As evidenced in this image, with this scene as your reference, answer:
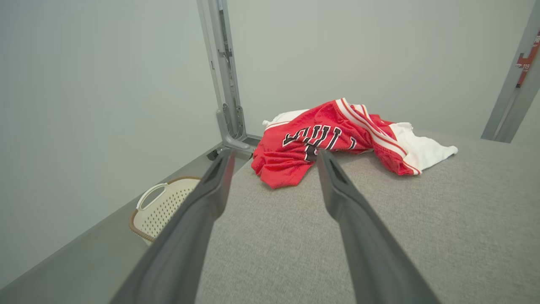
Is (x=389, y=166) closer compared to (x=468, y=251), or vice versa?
(x=468, y=251)

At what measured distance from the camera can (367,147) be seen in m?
0.348

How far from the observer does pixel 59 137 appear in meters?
0.522

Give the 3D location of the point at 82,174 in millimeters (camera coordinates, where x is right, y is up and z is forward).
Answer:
(-548, -84, 582)

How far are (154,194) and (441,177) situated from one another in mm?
748

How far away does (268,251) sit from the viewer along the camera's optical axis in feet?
0.775

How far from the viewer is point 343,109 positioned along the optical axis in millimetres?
358

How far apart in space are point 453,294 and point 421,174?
171 mm

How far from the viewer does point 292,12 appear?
74.1 centimetres

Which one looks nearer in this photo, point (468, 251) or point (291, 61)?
point (468, 251)

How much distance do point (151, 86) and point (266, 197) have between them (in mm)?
627

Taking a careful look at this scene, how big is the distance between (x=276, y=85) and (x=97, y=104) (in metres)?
0.646

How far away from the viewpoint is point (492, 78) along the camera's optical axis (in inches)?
21.75

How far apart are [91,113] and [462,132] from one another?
3.760 feet

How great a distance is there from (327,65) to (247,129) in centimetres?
54.4

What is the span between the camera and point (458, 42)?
557 millimetres

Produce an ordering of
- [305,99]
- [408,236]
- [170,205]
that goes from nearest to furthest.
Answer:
1. [408,236]
2. [170,205]
3. [305,99]

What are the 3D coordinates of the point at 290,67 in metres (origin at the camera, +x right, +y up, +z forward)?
(0.087, 0.322, 0.844)

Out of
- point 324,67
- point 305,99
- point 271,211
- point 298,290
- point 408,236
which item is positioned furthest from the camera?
point 305,99

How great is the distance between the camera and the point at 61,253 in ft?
1.901

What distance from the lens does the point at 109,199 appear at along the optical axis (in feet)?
2.158

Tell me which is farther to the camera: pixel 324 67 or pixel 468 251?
pixel 324 67

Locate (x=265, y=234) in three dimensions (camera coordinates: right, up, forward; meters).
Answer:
(-0.005, -0.111, 0.256)
